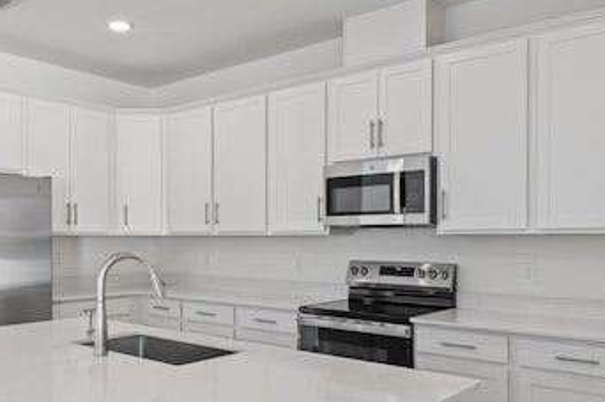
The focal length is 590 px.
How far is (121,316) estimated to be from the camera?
4.64m

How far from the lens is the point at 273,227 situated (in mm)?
4297

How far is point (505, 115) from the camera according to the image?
3.30 meters

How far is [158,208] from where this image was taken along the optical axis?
4940 millimetres

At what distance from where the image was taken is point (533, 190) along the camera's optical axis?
3.20 m

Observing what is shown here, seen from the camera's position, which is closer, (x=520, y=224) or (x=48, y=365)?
(x=48, y=365)

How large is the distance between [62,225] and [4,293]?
0.90 meters

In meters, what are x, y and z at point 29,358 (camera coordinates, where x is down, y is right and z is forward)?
(0.57, -0.99, 2.05)

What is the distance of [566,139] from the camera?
3.11 m

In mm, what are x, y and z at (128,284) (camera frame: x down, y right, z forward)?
(760, -1593, 5256)

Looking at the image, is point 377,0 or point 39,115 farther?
point 39,115

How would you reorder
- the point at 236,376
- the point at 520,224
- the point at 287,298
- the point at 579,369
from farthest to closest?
1. the point at 287,298
2. the point at 520,224
3. the point at 579,369
4. the point at 236,376

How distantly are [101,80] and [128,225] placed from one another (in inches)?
54.8

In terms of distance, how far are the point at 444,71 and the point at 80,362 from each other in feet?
8.33

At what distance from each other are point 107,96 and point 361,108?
8.75ft

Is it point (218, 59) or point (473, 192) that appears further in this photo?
point (218, 59)

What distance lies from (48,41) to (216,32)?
1.25 metres

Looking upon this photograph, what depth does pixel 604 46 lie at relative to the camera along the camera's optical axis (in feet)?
9.94

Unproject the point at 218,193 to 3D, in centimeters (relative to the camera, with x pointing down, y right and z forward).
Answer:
(-5, -67, 462)

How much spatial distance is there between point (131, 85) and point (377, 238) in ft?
9.66

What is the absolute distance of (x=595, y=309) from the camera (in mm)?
3224

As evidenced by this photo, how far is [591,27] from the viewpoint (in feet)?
10.1

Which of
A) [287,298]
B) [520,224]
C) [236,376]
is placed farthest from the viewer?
[287,298]
